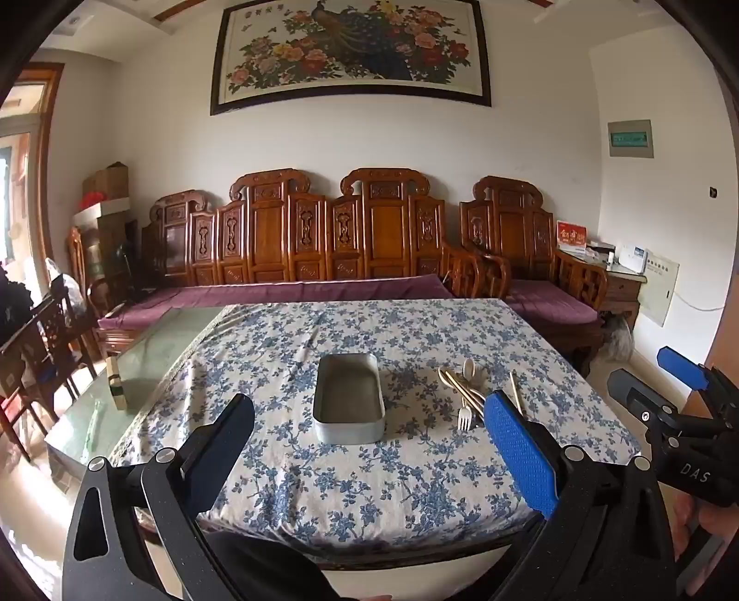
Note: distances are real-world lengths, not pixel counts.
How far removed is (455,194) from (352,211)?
2.141 feet

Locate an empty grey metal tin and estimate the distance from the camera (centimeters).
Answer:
(350, 399), 56.3 centimeters

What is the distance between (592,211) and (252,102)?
100.25 inches

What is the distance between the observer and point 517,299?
1244 mm

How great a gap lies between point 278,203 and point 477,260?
3.860 feet

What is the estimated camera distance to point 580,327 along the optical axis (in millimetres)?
1143

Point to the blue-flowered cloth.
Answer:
(369, 476)

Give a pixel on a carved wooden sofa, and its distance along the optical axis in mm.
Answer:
(323,245), 1613 mm

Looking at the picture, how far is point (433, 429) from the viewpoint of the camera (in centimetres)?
48.0

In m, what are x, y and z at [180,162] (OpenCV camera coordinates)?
(-1.305, -1.049, 1.436)

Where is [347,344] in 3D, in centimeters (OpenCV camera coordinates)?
(-5.9, 7.9, 76.1)

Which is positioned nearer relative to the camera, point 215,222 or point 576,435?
point 576,435

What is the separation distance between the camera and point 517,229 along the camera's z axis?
1.597 metres

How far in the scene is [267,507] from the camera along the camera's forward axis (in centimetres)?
32.6

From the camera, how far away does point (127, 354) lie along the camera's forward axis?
0.668m

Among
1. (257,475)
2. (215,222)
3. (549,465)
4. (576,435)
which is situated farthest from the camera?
(215,222)

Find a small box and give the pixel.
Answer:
(115, 382)

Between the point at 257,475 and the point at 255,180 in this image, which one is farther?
the point at 255,180

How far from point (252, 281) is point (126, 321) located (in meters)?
0.828

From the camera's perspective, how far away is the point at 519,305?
118.5cm

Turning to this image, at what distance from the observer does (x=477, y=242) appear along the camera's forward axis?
5.331 feet
